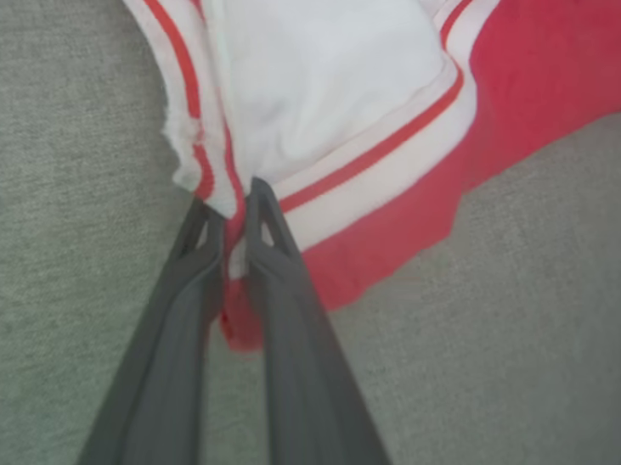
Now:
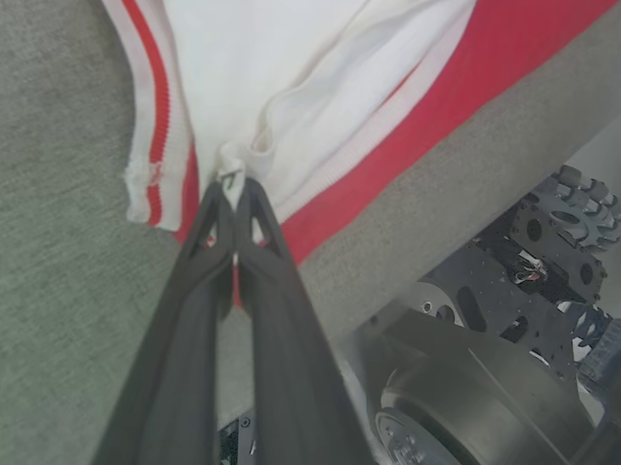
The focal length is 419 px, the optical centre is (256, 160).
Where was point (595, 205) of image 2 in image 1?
out of view
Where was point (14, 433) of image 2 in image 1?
out of view
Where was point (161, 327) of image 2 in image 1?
on the gripper
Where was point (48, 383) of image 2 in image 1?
out of view
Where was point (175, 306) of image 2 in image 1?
on the gripper
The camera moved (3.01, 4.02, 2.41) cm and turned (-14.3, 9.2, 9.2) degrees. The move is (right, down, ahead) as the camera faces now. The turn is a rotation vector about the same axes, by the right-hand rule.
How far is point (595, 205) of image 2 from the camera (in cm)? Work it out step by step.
In image 1: out of view, so can't triangulate
Depth by eye ≈ 47.3 cm
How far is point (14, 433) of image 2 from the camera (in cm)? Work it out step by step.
In image 1: out of view, so can't triangulate
Depth by eye ≈ 11.1 cm
